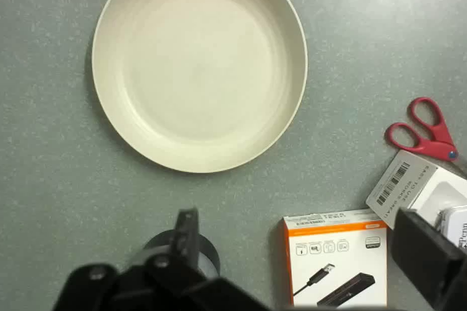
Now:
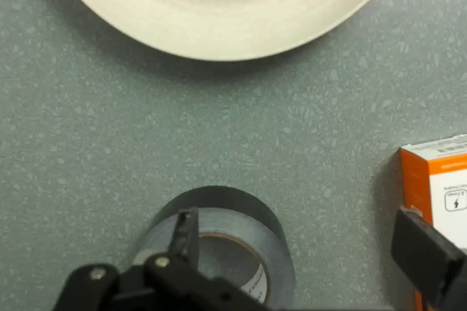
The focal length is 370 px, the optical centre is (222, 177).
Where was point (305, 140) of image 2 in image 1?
[233, 209]
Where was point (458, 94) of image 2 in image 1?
[313, 193]
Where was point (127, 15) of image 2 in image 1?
[143, 143]
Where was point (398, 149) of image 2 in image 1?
[282, 218]
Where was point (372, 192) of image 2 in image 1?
[268, 239]
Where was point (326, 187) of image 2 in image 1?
[243, 234]
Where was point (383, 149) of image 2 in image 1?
[274, 217]
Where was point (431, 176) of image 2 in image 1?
[290, 237]
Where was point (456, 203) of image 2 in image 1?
[301, 251]
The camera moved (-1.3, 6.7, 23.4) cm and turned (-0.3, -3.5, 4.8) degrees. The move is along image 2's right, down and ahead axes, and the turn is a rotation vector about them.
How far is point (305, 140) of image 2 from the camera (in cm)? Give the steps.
In image 1: (233, 209)
Lens distortion: small
Without the rotation = (233, 209) rotated by (0.3, 3.5, -4.8) degrees = (258, 205)
Parallax in y = 205 - 140 = 65 px
Pixels from centre = 205 - 177 = 28 px
Depth = (focal length · move down - pixels from centre · move ahead) / parallax = (370 · 6.7 - 28 · 23.4) / 65 = (2479 - 655.2) / 65 = 1823.8 / 65 = 28.1 cm
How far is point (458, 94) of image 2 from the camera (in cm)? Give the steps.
In image 1: (313, 193)
Lens distortion: small
Without the rotation = (313, 193) rotated by (0.3, 3.5, -4.8) degrees = (338, 183)
Parallax in x = 338 - 458 = -120 px
Pixels from centre = 338 - 222 = 116 px
Depth = (focal length · move right - pixels from centre · move ahead) / parallax = (370 · (-1.3) - 116 · 23.4) / (-120) = (-481 - 2714.4) / (-120) = -3195.4 / (-120) = 26.6 cm
